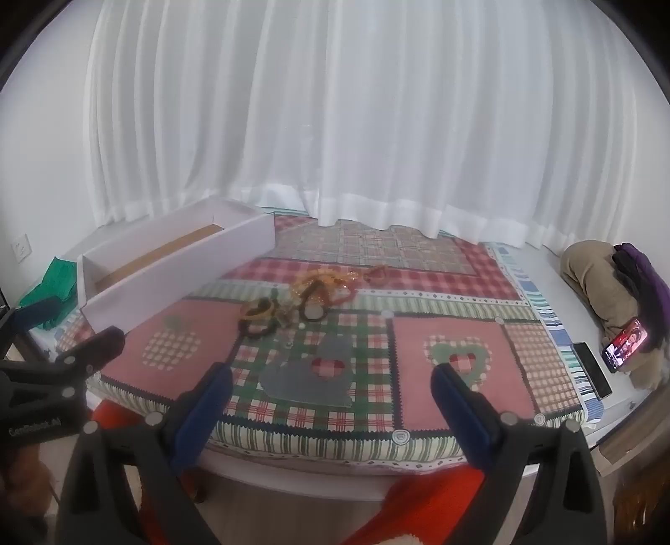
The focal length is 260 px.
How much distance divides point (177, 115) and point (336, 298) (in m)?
0.89

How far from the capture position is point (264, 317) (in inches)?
17.42

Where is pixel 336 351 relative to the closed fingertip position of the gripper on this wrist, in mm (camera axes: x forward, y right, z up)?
(258, 7, -60)

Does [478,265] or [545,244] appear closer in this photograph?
[478,265]

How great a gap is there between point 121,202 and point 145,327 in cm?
86.4

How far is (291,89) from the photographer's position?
617 millimetres

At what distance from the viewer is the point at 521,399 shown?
29.6 centimetres

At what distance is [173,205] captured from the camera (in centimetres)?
84.3

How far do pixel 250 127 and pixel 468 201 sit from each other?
0.72 metres

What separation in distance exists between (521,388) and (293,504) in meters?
0.74

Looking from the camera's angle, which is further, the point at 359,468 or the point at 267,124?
the point at 267,124

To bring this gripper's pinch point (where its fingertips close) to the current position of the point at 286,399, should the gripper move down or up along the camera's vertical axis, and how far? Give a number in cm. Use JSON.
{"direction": "down", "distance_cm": 10.7}

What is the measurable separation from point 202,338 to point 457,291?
52.4cm

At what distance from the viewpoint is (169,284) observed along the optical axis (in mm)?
434

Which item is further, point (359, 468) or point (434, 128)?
point (434, 128)

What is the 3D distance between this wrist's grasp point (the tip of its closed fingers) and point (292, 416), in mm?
208

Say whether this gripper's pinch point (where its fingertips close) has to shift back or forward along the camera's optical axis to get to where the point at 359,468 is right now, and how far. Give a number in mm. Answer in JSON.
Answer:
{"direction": "forward", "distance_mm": 147}

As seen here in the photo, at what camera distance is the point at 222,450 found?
310 millimetres

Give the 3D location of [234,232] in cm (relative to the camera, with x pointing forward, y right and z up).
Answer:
(52.2, -20.9, 12.2)

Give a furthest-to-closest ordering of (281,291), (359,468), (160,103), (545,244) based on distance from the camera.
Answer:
(545,244)
(160,103)
(281,291)
(359,468)

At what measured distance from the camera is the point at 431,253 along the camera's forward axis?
0.66 m

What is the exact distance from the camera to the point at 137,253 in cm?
58.6

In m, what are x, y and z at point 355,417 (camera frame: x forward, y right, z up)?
(0.295, 0.032, -0.162)

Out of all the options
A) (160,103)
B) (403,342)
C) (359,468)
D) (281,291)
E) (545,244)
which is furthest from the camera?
(545,244)

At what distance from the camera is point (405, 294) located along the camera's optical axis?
0.51 m

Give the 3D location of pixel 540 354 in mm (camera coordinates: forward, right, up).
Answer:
(367, 413, -129)

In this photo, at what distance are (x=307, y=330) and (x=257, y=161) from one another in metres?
0.64
